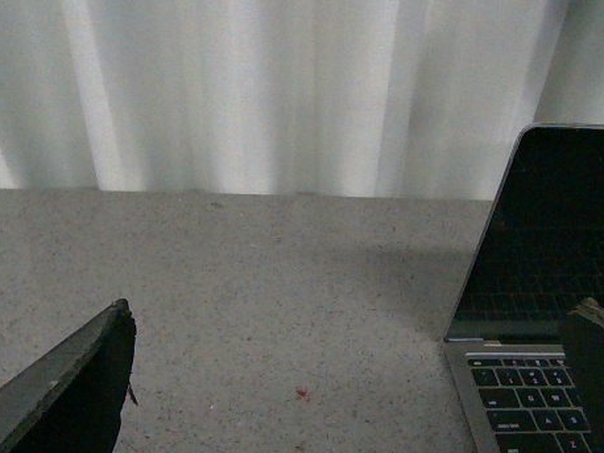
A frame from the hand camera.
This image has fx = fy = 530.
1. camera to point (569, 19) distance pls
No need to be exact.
roughly 0.52m
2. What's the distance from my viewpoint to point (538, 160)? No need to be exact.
roughly 0.31m
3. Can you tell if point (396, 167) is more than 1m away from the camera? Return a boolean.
false
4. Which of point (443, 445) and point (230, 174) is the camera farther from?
point (230, 174)
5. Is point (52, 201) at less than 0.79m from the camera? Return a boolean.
true
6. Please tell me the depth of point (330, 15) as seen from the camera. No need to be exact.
roughly 0.51m
